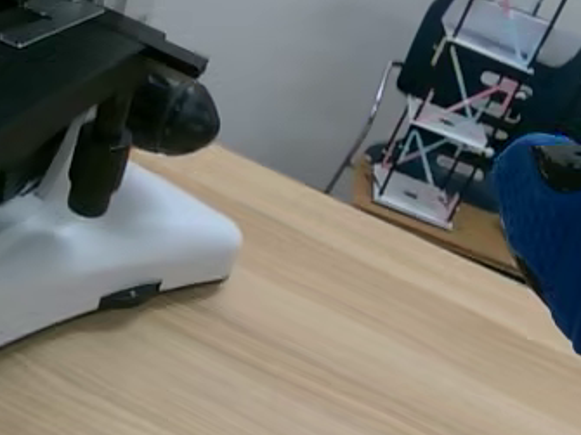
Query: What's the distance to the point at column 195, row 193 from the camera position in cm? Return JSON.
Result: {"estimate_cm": 57.0}
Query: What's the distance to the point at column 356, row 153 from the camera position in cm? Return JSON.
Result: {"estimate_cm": 149.4}
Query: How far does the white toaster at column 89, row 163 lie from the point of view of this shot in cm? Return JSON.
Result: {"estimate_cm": null}
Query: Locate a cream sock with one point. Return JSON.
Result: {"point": null}
